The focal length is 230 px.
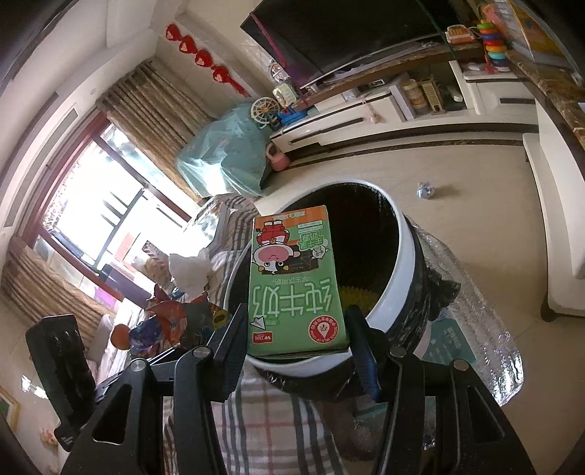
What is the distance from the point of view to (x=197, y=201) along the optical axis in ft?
7.925

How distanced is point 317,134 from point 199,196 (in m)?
1.583

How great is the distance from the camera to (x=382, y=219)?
0.679 ft

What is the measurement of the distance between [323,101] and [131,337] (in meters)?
1.491

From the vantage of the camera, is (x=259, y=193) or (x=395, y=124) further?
(x=259, y=193)

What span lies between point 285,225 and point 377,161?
3.867ft

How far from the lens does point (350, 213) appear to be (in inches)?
9.72

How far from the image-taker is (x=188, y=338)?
6.04 inches

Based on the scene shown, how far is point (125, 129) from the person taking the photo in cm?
168.2

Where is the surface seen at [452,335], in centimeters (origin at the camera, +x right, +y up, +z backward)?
(23.0, -12.6, -25.8)

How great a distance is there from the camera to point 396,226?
0.544 ft

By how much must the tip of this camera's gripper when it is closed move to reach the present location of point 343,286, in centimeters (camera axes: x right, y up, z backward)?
(6.5, -1.4, -18.4)

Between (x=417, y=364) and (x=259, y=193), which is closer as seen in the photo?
(x=417, y=364)

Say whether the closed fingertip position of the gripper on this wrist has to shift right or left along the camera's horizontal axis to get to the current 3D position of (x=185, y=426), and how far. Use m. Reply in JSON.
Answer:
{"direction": "left", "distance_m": 0.031}

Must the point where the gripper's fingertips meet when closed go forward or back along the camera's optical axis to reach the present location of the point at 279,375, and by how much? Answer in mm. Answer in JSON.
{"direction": "forward", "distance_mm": 31}

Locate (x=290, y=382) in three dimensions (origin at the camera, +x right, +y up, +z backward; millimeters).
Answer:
(-5, -102, -153)

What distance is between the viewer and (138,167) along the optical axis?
2.139 m

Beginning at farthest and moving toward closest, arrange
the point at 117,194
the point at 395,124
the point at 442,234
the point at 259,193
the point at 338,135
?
the point at 117,194, the point at 259,193, the point at 338,135, the point at 395,124, the point at 442,234

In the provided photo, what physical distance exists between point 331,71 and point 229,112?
4.075ft

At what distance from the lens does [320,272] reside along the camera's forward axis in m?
0.112

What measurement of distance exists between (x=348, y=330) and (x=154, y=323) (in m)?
0.378

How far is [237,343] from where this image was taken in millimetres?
87

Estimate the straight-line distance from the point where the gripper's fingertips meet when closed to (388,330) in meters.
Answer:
0.061

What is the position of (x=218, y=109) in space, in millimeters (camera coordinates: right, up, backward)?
(-956, 1723, -2216)

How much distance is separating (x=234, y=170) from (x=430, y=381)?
1857 millimetres

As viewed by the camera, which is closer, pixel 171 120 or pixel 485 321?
pixel 485 321

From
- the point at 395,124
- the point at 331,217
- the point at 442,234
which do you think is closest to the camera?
the point at 331,217
